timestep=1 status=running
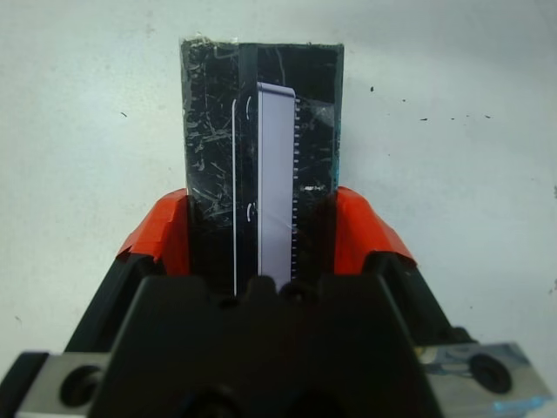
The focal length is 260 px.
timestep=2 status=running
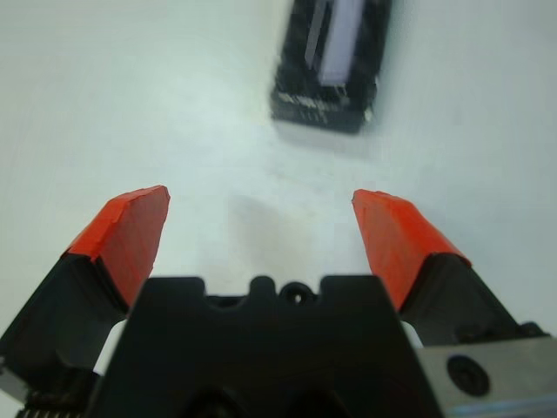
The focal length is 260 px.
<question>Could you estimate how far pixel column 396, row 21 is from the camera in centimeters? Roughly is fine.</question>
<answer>17 cm.</answer>
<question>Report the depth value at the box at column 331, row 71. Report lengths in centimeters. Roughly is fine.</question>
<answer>15 cm.</answer>
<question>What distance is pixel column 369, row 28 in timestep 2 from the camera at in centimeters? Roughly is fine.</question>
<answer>15 cm.</answer>
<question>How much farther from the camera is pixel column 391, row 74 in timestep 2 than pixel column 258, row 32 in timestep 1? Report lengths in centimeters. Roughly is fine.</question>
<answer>3 cm.</answer>
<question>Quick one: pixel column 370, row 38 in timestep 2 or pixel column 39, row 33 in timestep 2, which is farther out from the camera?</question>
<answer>Pixel column 39, row 33 in timestep 2.</answer>
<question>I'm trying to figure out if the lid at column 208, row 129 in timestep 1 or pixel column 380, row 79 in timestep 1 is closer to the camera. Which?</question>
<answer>The lid at column 208, row 129 in timestep 1.</answer>
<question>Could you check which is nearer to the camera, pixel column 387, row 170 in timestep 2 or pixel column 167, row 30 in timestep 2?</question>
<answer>Pixel column 387, row 170 in timestep 2.</answer>
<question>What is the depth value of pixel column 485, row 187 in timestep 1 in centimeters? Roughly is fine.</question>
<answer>15 cm.</answer>
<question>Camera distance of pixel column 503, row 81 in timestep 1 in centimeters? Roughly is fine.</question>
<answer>15 cm.</answer>
